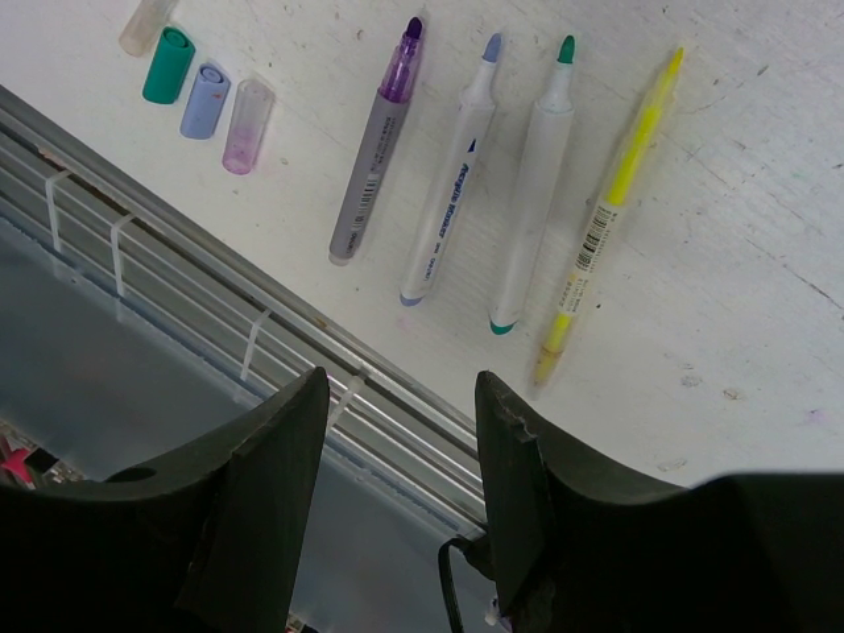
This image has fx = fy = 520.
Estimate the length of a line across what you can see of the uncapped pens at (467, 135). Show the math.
True size ≈ 10.8 cm
Opposite edges: (408, 305), (501, 38)
Apparent size = √((501 - 408)² + (305 - 38)²) = 283 px
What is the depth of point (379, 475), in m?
0.355
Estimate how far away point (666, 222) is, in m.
0.170
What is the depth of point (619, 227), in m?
0.178
